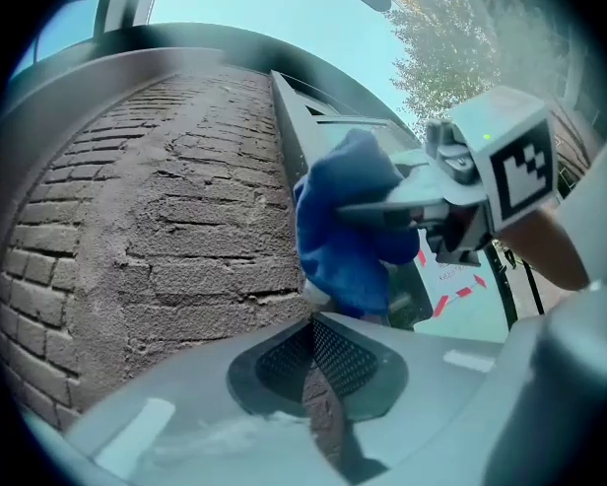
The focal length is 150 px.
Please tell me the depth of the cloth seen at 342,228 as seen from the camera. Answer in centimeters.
Depth: 13.8 cm.
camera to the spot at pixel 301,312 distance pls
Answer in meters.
I'd estimate 0.256 m.
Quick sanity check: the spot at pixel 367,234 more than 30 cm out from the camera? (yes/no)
no
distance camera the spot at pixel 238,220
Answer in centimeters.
I'd estimate 28.7 cm.
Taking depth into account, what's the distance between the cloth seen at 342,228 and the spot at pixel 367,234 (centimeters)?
2.5 cm
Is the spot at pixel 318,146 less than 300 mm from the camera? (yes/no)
no
